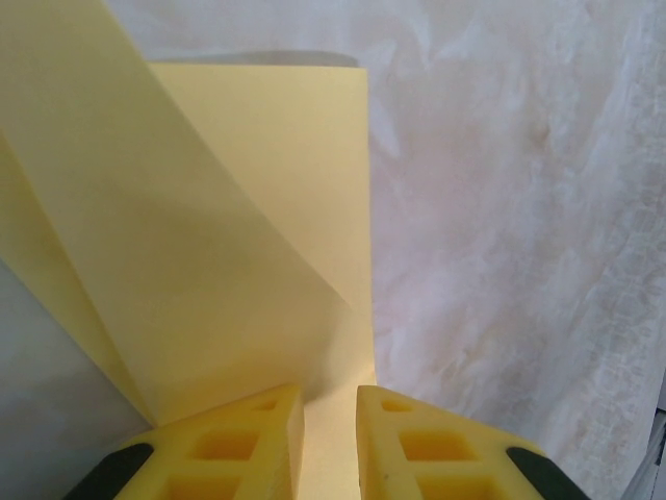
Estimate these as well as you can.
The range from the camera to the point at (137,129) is 2.4 inches.
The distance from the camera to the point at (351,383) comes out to 4.2 inches.
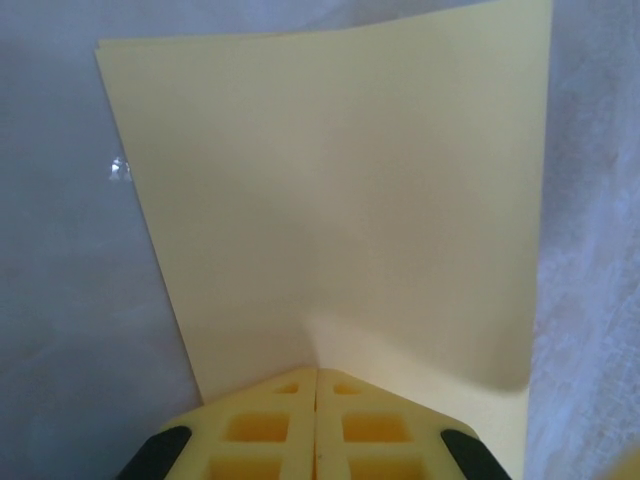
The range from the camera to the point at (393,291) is 4.1 inches.
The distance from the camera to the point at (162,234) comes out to 2.6 inches.
